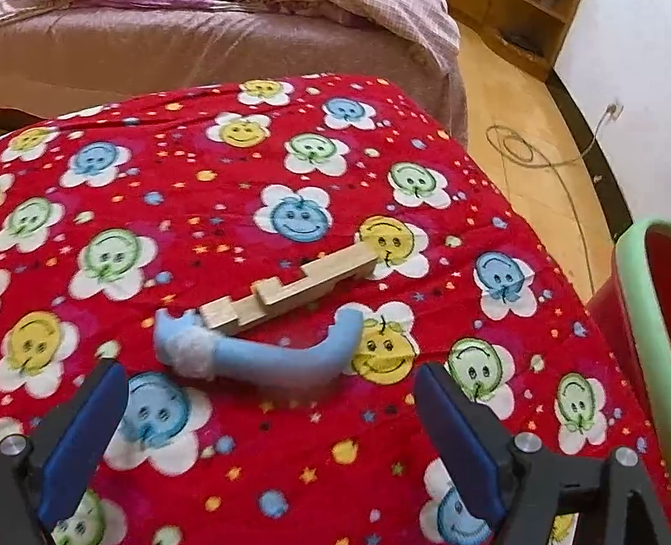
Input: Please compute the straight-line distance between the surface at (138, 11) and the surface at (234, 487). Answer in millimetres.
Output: 888 millimetres
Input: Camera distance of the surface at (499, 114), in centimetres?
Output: 151.1 centimetres
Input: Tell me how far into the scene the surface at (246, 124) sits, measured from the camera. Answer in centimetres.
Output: 22.0 centimetres
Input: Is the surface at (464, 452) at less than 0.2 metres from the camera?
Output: yep
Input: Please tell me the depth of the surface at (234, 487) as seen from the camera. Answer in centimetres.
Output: 11.0 centimetres
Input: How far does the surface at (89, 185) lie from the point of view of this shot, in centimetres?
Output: 17.1 centimetres
